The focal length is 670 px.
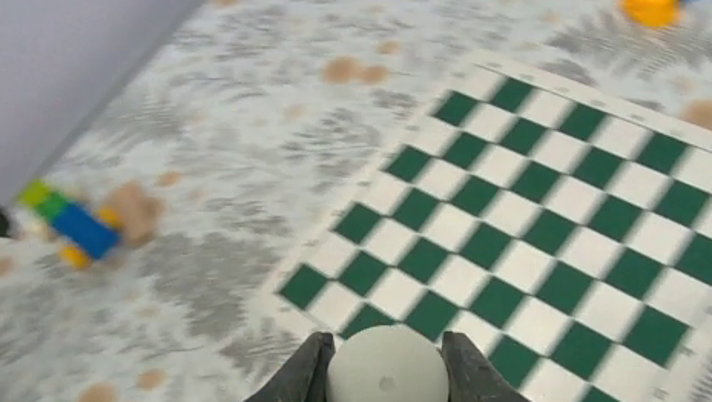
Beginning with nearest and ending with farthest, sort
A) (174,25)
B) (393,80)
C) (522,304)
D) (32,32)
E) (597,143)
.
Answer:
(522,304)
(597,143)
(393,80)
(32,32)
(174,25)

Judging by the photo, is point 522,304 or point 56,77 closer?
point 522,304

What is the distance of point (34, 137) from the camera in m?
0.83

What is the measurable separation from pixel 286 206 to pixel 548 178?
0.785 ft

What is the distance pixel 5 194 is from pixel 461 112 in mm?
537

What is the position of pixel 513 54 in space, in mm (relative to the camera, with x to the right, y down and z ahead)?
(154, -141, 654)

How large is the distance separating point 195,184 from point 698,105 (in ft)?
1.55

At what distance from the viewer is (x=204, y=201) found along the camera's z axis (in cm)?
66.2

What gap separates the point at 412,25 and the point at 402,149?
0.17 metres

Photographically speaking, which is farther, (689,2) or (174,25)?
(174,25)

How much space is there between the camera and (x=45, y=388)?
59.2 cm

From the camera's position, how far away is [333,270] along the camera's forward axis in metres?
0.57

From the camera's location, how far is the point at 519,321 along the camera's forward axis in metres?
0.49

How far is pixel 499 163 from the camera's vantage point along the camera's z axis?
0.58 meters

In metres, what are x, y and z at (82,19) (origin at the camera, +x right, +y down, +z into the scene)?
(-0.328, -0.216, 0.837)

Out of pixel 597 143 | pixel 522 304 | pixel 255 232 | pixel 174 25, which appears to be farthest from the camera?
pixel 174 25

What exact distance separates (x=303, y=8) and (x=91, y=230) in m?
0.35

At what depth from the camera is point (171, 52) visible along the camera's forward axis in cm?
81.9

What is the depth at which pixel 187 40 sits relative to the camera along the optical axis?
2.700 feet

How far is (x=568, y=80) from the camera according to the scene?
0.62m

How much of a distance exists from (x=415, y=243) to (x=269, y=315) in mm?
138

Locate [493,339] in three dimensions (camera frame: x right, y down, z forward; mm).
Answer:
(104, 105, 492)
